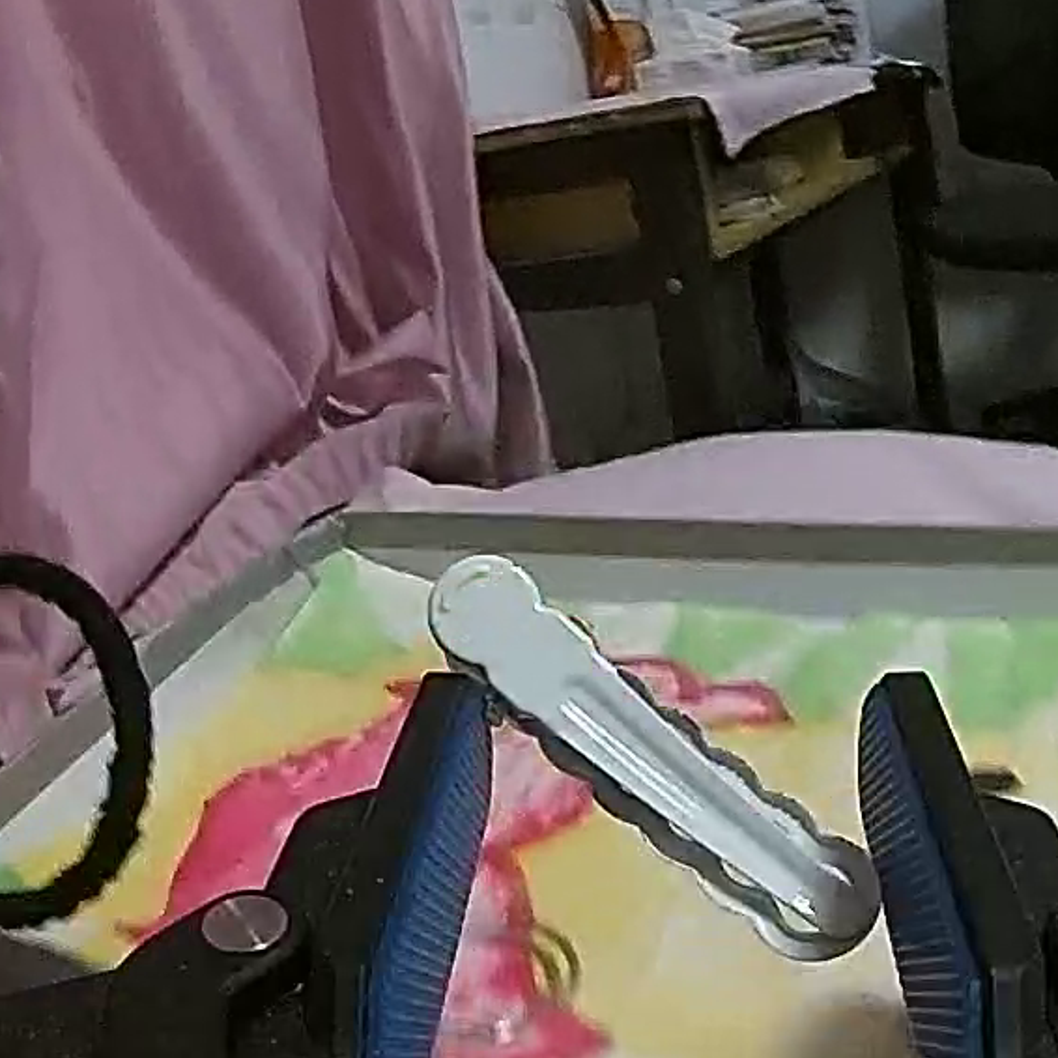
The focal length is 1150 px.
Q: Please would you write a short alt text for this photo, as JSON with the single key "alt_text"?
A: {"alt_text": "A shiny silver object with wavy edges between two blue-padded gripper jaws, above a colourful tray, with a pink curtain and a dark desk behind."}
Q: How far into the scene is the desk at <655, 200>, counting from the camera? (Unit: inches) Answer in a sentence.
A: In this image, the depth of the desk at <655, 200> is roughly 41 in.
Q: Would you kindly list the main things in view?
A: In view are a shiny silver object with scalloped edges, a black ring-shaped loop, two gripper jaws with blue pads, a colourful tray, pink fabric and a dark desk with items on it.
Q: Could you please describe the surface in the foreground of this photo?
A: It is a tray-like surface with a raised grey rim and a colourful base in pink, yellow, green and white.
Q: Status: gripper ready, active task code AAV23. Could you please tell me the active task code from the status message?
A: The code is AAV23.
